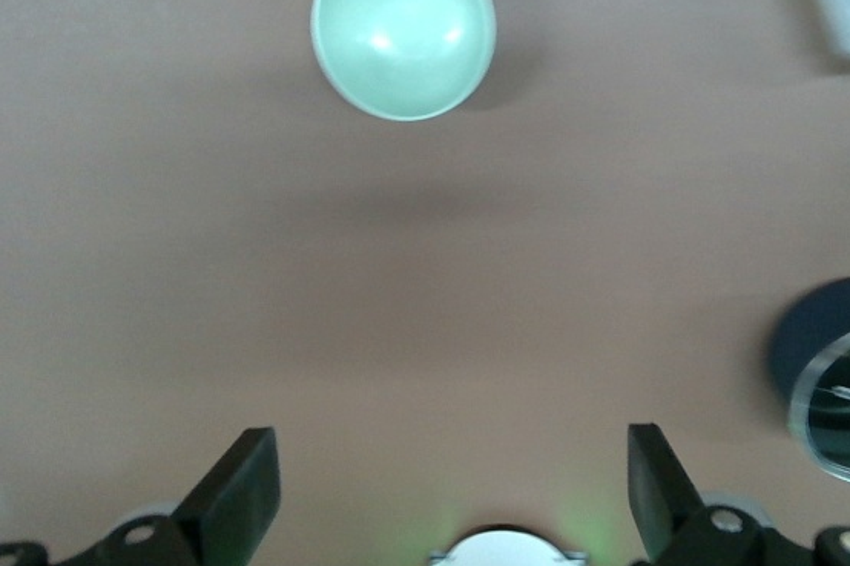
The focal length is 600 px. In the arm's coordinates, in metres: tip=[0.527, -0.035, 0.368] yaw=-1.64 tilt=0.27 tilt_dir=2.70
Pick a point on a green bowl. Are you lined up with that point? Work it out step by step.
Green bowl: at (404, 8)
Spot straight below the gripper: (520, 128)
Gap right in the image ≈ -0.093 m
Gap up in the image ≈ 0.101 m
Image right, in the arm's axes = (cos(yaw), sin(yaw)) = (cos(-1.64), sin(-1.64)) = (-0.069, -0.998)
Image up, in the arm's axes = (-sin(yaw), cos(yaw)) = (0.998, -0.069)
Move = gap right * image right + gap up * image up = -0.093 * (-0.069, -0.998) + 0.101 * (0.998, -0.069) = (0.107, 0.086) m
Goal = tip + move = (0.527, -0.035) + (0.107, 0.086) = (0.634, 0.051) m
Distance to move = sqrt(0.107^2 + 0.086^2) = 0.137 m
Lined up (within 0.02 m)? 0.137 >= 0.02, so no
